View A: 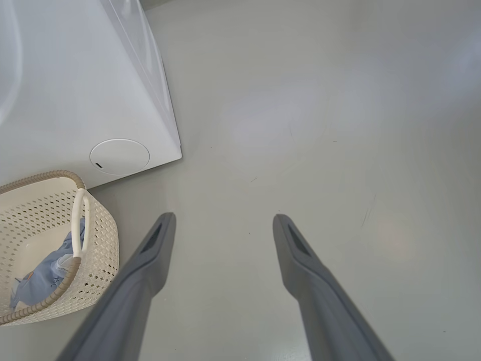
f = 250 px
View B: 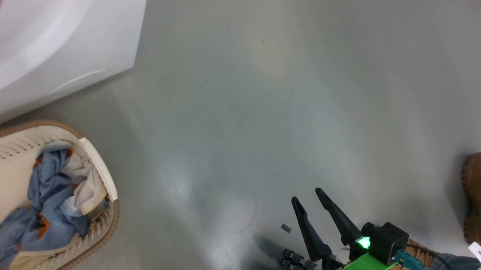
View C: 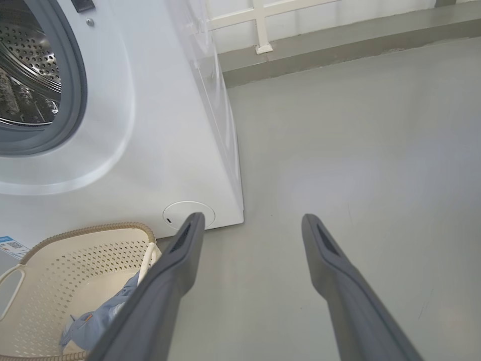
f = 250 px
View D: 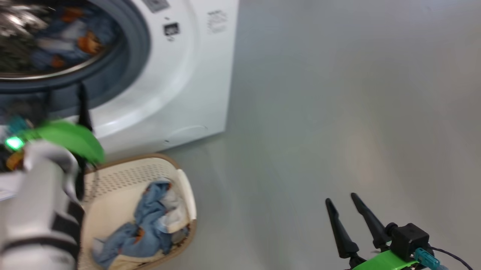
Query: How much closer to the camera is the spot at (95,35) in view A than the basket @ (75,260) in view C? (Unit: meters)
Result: 0.249
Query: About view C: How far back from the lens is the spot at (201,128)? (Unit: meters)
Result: 0.350
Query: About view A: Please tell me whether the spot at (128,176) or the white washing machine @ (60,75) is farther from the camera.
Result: spot at (128,176)
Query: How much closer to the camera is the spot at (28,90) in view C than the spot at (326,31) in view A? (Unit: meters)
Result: 0.180
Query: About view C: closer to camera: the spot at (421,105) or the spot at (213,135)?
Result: spot at (213,135)
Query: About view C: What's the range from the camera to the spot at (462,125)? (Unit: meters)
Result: 0.603
